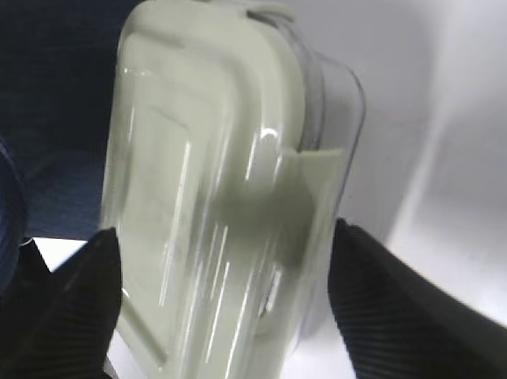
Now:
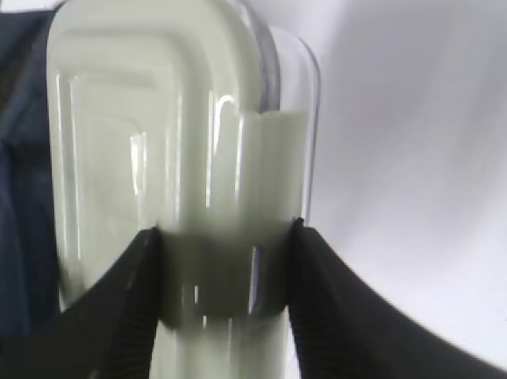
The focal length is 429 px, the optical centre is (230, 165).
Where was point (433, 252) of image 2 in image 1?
[448, 89]
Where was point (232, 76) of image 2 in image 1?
moved
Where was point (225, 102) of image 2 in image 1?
moved
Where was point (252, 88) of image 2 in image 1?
moved
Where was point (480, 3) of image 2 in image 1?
out of view
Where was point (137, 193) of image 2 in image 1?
moved
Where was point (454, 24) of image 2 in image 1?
out of view
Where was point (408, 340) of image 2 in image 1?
on the gripper
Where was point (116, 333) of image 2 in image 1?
on the gripper
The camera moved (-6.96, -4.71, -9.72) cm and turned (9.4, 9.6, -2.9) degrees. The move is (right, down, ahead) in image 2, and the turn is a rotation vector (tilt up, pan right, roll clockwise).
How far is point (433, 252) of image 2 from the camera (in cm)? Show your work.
In image 1: (448, 89)
Lens distortion: small
Corrected for the turn = (448, 89) rotated by (-9.4, -9.6, 2.9) degrees = (363, 171)
Shift in y = 171 - 252 = -81 px
Pixels from centre = 171 - 165 = 6 px
Depth = (focal length * move down - pixels from centre * move ahead) / shift = (429 * (-4.71) - 6 * (-9.72)) / (-81) = (-2020.59 - (-58.32)) / (-81) = -1962.27 / (-81) = 24.2 cm
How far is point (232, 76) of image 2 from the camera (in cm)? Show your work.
In image 1: it moved, so can't triangulate
Estimated depth ≈ 10.3 cm
